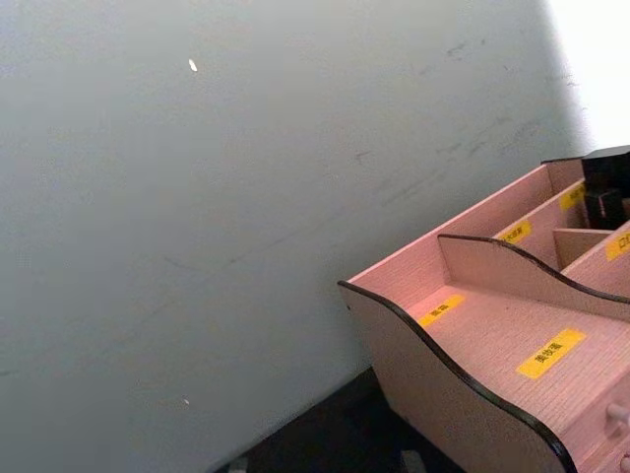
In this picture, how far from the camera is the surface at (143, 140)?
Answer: Maybe 331 millimetres.
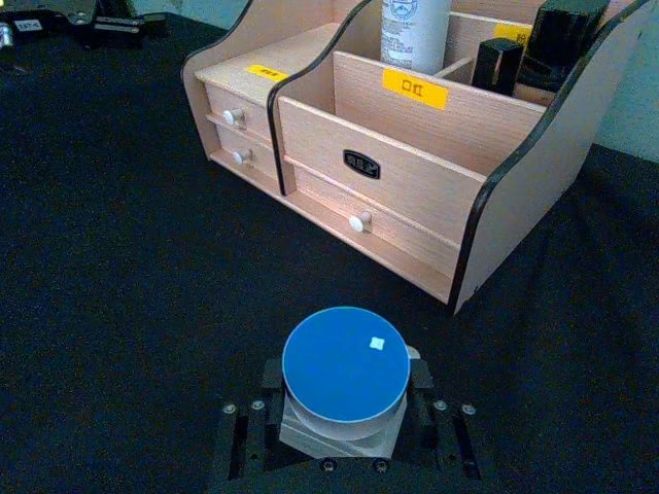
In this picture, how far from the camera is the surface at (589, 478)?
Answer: Maybe 182 millimetres.
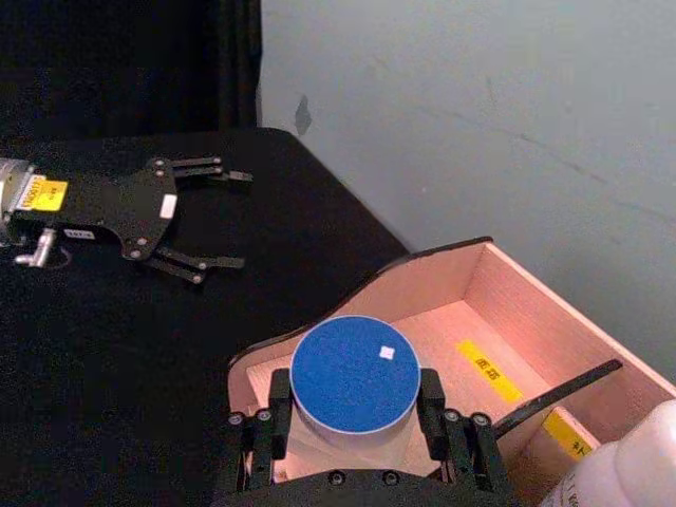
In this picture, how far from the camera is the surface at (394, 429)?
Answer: Maybe 142 millimetres.
